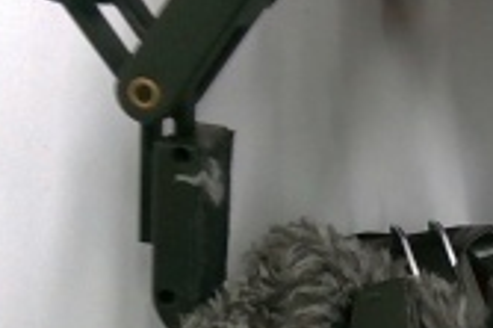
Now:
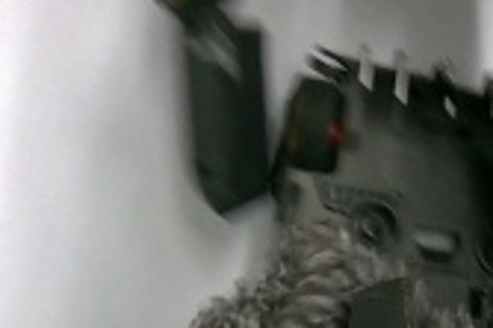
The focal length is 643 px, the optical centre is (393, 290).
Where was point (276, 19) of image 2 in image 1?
[271, 151]
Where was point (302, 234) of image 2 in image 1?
moved
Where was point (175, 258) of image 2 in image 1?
out of view
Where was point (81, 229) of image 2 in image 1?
out of view
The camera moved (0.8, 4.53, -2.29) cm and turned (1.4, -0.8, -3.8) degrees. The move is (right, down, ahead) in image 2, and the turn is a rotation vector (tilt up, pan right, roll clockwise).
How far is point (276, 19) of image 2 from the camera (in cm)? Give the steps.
Match in image 1: (271, 151)
Lens distortion: small
Without the rotation = (271, 151) rotated by (-1.4, 0.8, 3.8) degrees = (290, 160)
Disparity in y = 160 - 19 = 141 px
Pixels from centre = 160 - 290 = -130 px
Depth = (focal length · move down - pixels from centre · move ahead) / disparity = (643 · 4.53 - (-130) · (-2.29)) / 141 = (2912.79 - 297.7) / 141 = 2615.09 / 141 = 18.5 cm
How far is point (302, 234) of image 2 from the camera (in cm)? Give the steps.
Match in image 1: it moved, so can't triangulate
Depth ≈ 10.2 cm
